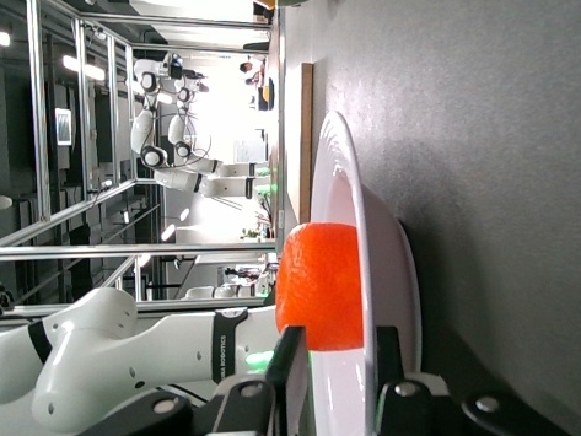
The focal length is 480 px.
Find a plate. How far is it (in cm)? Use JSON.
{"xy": [344, 373], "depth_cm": 29.2}
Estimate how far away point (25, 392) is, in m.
0.72
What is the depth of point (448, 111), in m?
0.19
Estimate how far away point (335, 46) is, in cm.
46.1
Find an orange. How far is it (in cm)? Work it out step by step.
Location: (319, 284)
Endpoints: (314, 222), (321, 349)
Apparent size = √((321 - 314)² + (349 - 222)²) = 127 px
Actual size ≈ 6.0 cm
Depth = focal length × actual size / apparent size = 480 × 6.0 / 127 = 22.7 cm
